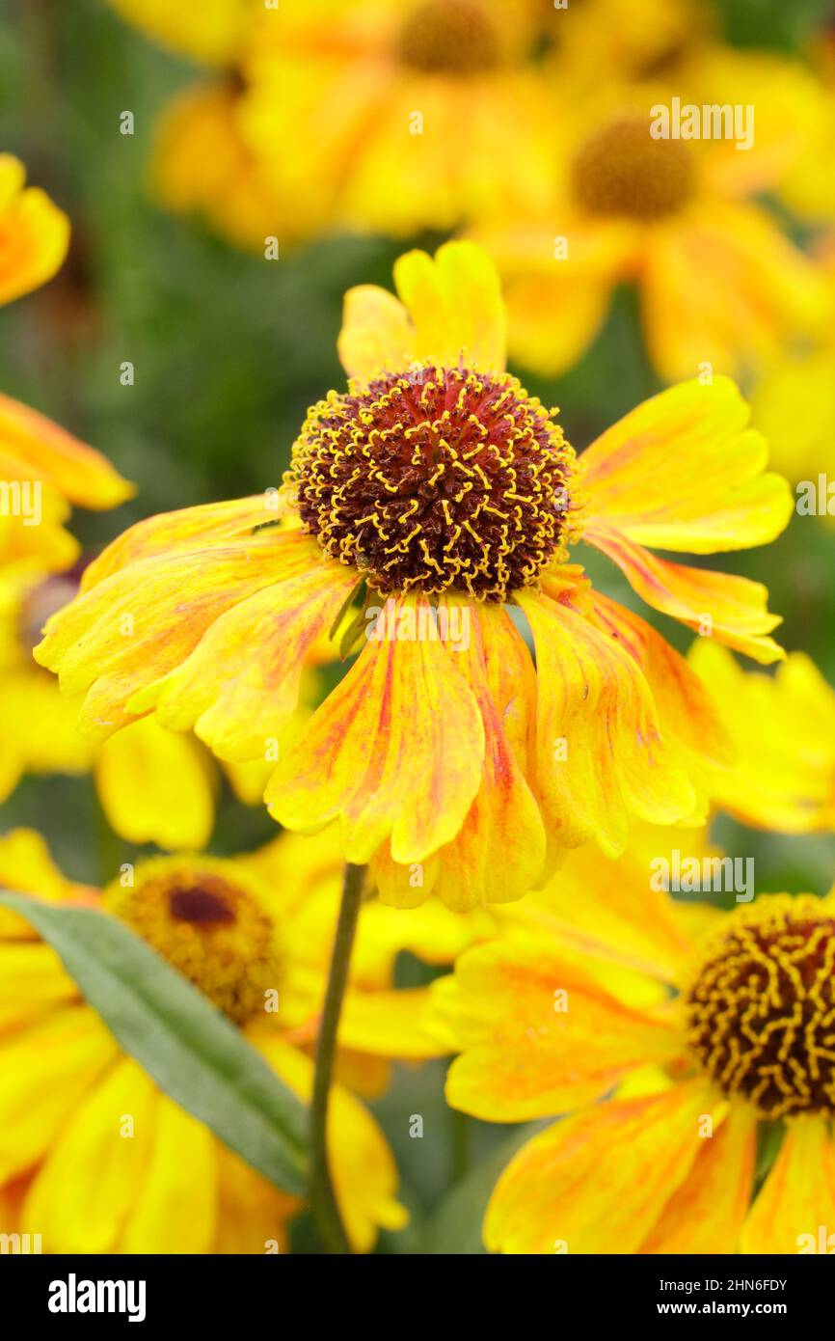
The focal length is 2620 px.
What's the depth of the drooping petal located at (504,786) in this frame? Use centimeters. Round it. Around 18 centimetres.
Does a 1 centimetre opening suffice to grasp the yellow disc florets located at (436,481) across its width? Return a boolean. False
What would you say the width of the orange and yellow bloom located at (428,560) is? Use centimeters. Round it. Around 5 centimetres.
